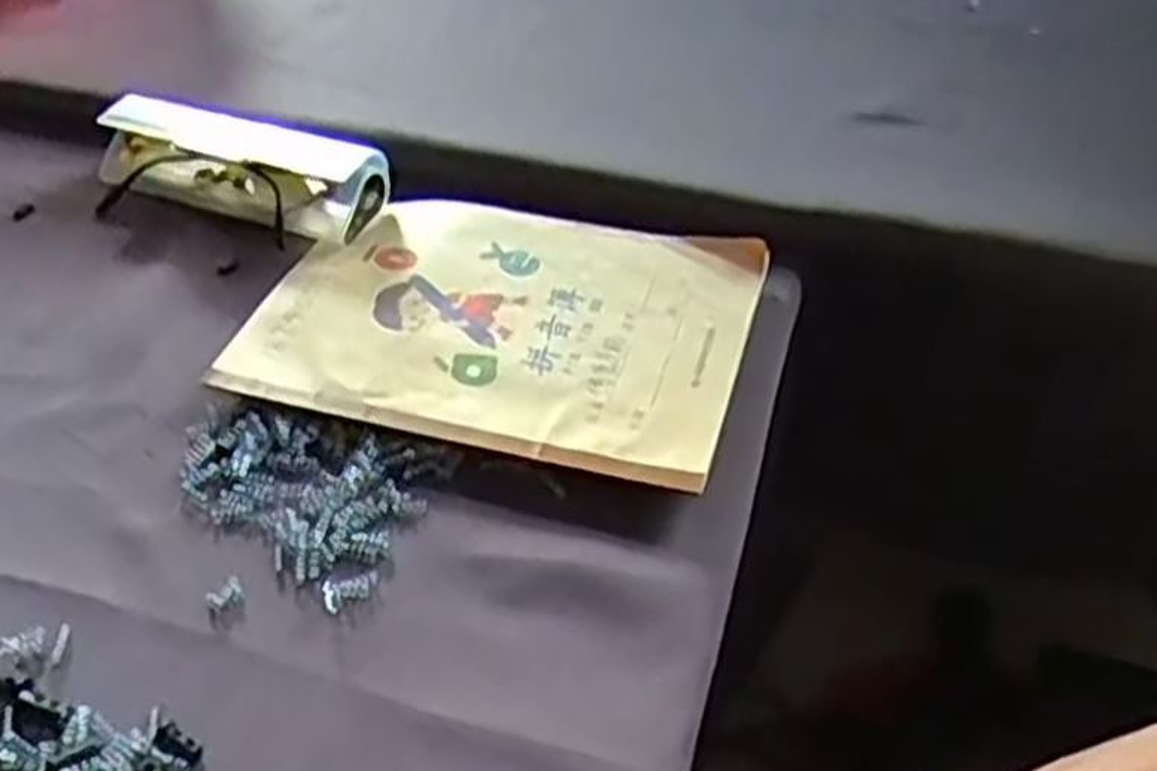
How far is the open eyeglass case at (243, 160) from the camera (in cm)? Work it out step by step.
Edge pixels: (96, 123), (391, 190)
Actual span ≈ 14.7 cm
Span in the image = √((391 − 96)² + (190 − 123)²) = 303 px
Focal length ≈ 1140 px
Distance = focal length × actual span / span in the image = 1140 × 14.7 / 303 = 55.3 cm
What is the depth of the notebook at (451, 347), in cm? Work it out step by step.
Edge pixels: (276, 283), (737, 379)
Actual span ≈ 20.0 cm
Span in the image = √((737 − 276)² + (379 − 283)²) = 471 px
Distance = focal length × actual span / span in the image = 1140 × 20.0 / 471 = 48.4 cm
